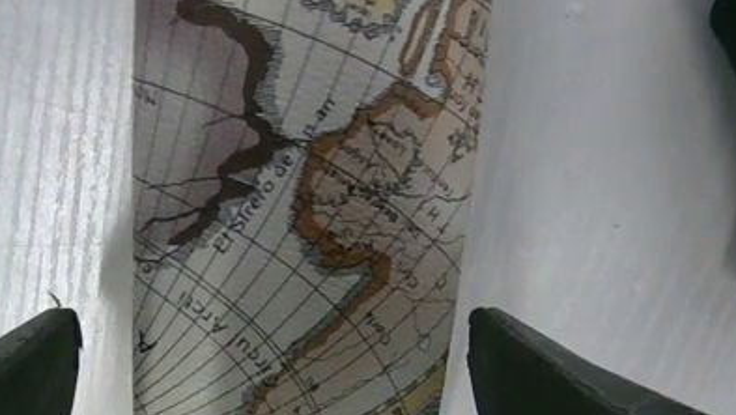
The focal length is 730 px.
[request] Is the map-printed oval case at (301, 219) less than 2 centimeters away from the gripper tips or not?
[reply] no
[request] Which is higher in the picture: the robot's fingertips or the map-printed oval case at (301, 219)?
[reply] the map-printed oval case at (301, 219)
